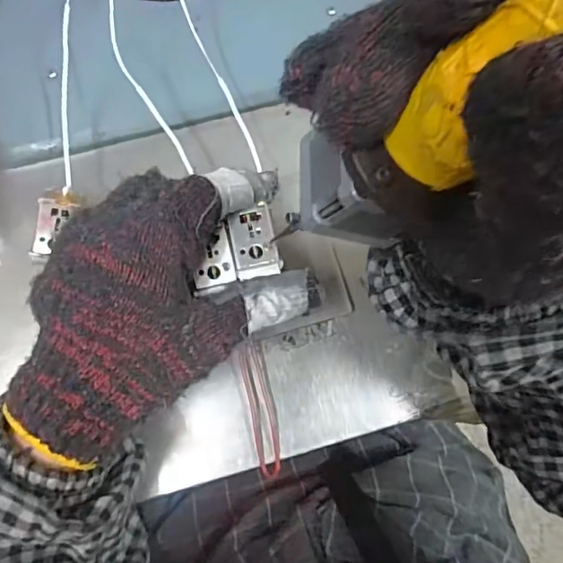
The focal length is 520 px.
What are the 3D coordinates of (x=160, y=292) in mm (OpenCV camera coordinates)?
(-52, 5, 220)

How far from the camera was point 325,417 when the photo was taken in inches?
12.70

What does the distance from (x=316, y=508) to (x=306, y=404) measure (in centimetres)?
19.4

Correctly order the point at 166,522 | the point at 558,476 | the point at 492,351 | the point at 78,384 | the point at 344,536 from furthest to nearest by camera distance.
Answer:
the point at 166,522
the point at 344,536
the point at 558,476
the point at 78,384
the point at 492,351

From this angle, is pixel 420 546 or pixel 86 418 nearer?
pixel 86 418

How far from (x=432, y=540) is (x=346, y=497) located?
0.083 m

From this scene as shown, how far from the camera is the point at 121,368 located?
21.5 cm

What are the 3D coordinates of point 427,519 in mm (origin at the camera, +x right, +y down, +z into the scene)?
(130, 212, 489)

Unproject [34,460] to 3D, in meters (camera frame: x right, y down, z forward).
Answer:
(-0.101, 0.073, 0.213)

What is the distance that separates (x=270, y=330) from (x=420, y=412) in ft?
0.340

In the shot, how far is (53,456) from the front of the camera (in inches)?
8.40

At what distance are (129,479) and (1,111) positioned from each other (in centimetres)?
26.1

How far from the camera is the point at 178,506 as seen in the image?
53.4 cm

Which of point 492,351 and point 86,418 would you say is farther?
point 86,418

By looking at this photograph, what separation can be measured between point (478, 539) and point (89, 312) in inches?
18.16

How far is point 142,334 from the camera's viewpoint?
217mm

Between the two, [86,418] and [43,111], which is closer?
[86,418]

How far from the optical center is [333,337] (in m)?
0.331

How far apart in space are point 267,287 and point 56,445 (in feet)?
0.362

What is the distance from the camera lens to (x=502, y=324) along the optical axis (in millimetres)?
185

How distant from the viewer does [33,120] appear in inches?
13.51

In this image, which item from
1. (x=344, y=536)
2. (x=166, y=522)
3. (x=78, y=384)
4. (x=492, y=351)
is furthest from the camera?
(x=166, y=522)

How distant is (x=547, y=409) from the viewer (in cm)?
25.5
